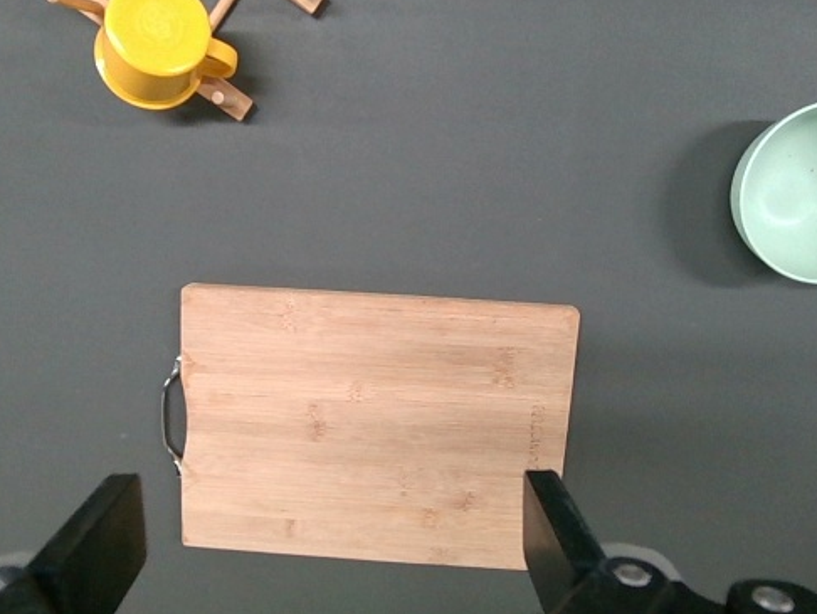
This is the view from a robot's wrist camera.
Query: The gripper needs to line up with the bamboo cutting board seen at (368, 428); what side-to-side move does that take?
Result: Right: 0.3 cm.
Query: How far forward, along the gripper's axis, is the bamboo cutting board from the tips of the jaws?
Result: 38.9 cm.
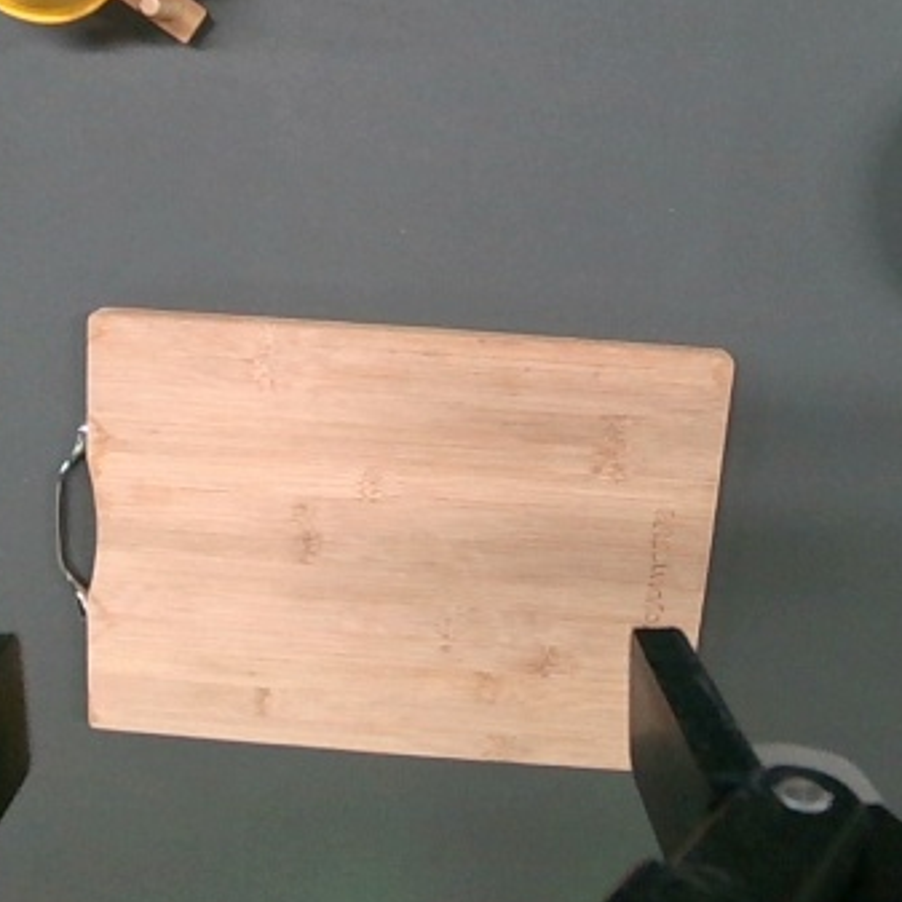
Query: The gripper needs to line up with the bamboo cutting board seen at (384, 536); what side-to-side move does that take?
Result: Right: 0.3 cm.
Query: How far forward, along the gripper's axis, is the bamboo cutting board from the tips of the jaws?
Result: 38.3 cm.
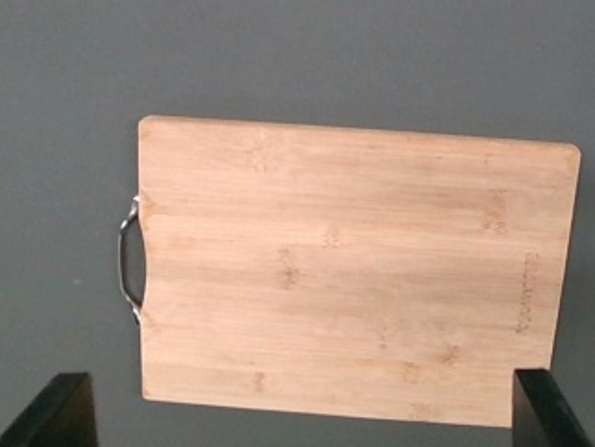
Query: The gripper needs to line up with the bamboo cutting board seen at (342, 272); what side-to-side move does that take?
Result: Right: 0.3 cm.
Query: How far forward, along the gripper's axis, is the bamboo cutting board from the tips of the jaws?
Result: 39.4 cm.
